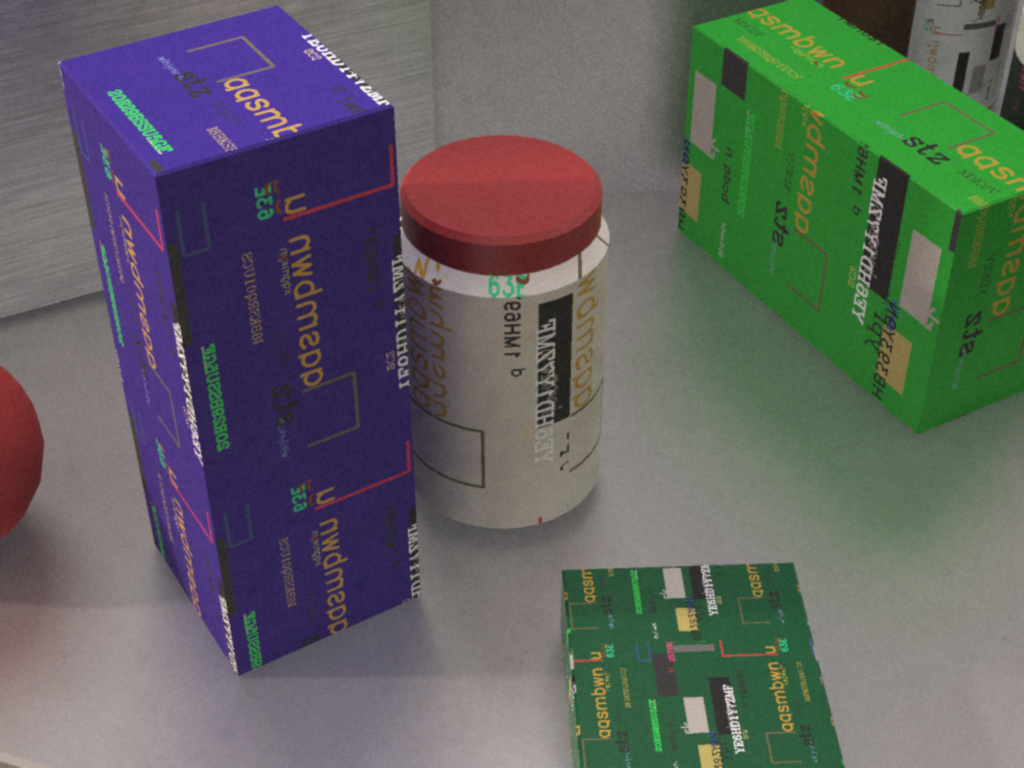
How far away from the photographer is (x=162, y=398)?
1.574 ft

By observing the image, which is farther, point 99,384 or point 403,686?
point 99,384

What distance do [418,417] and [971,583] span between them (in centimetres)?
20.2

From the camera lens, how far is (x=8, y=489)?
53.7 centimetres

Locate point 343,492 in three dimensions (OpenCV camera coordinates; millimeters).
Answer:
(-53, 34, 502)

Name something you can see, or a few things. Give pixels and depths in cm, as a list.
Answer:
- jar [504,328]: 51.2 cm

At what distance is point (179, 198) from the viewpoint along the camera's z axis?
0.410 m

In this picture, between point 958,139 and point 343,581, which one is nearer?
point 343,581

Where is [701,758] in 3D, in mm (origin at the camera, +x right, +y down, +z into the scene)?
(55, 109, 461)

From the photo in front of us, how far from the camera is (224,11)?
0.641 meters

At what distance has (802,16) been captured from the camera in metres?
0.671

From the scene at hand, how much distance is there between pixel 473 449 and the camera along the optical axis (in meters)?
0.547

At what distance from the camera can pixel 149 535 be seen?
0.575m

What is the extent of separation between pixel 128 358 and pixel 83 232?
0.184m

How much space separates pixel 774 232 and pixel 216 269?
0.300 metres

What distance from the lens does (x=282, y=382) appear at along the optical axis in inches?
18.22

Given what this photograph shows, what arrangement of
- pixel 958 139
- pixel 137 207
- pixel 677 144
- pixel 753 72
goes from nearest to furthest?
pixel 137 207 → pixel 958 139 → pixel 753 72 → pixel 677 144

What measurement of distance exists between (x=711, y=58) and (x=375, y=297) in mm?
256
